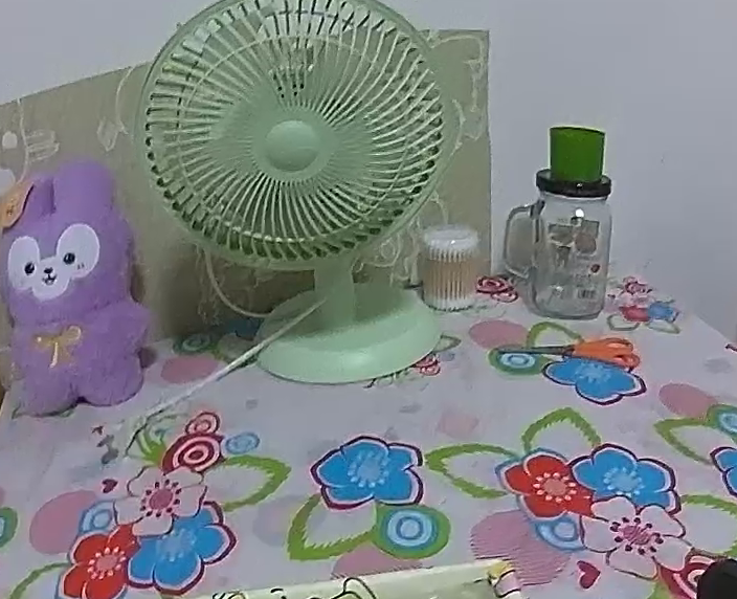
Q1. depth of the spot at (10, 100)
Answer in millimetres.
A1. 530 millimetres

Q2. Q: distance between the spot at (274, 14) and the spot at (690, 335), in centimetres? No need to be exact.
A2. 47 centimetres

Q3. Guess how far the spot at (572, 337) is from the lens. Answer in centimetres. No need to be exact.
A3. 59 centimetres

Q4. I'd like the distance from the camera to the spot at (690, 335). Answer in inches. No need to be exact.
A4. 23 inches

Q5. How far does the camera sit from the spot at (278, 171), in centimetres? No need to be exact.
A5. 42 centimetres

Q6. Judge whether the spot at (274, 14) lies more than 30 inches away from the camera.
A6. no

